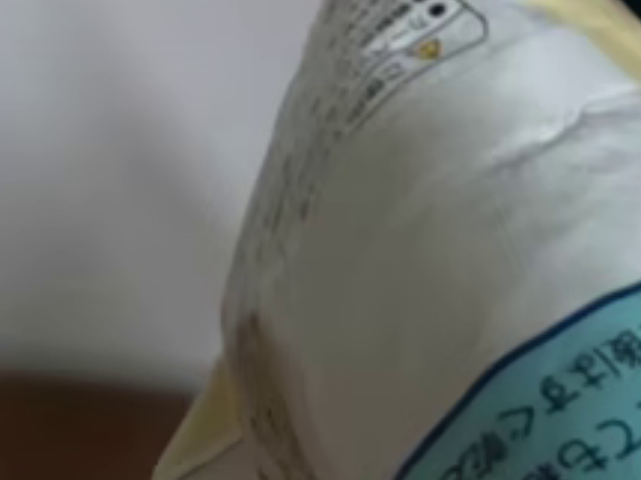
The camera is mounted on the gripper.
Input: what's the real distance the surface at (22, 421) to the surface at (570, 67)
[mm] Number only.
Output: 448
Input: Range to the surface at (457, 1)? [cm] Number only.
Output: 10.4
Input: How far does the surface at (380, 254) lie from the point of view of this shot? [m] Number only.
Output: 0.096
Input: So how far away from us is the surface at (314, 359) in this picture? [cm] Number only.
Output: 10.0
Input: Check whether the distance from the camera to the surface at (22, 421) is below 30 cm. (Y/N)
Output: N
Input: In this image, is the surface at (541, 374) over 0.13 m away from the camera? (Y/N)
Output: N
